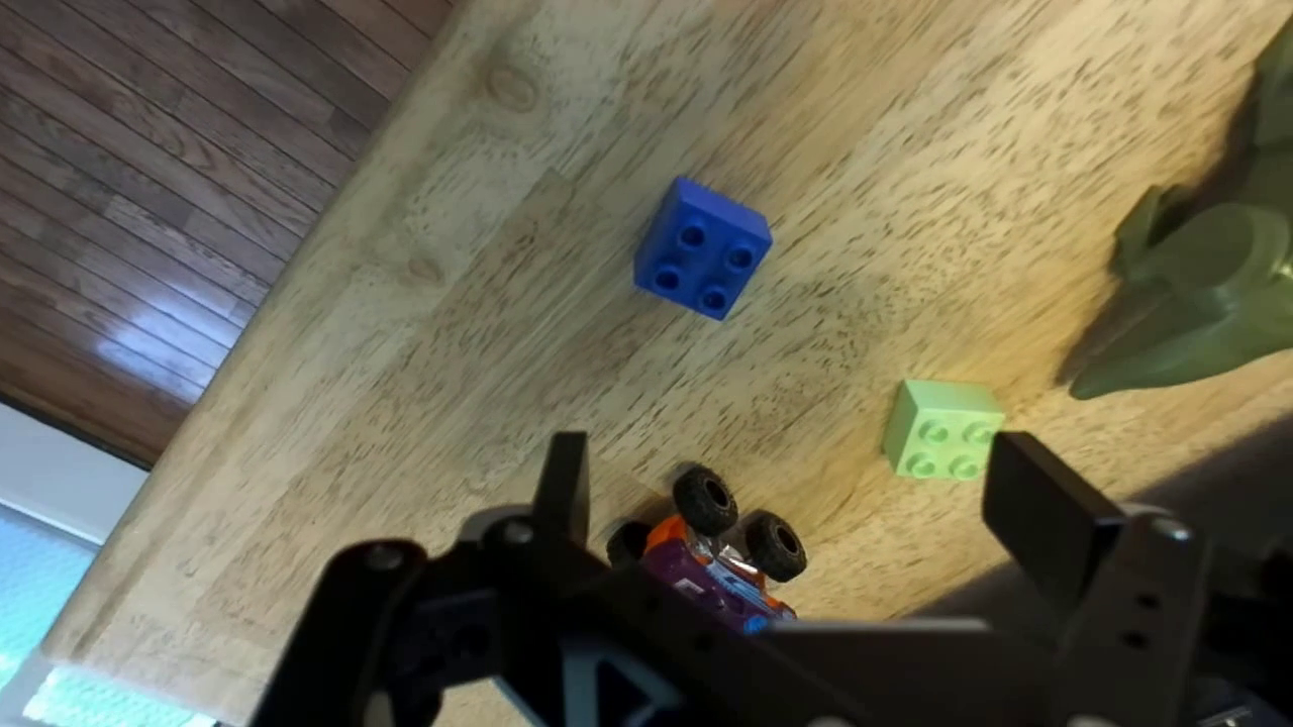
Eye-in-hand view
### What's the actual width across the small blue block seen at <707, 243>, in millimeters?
33 millimeters

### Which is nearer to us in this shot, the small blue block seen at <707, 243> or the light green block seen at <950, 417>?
the small blue block

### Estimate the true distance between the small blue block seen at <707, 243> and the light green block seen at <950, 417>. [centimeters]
11.1 centimeters

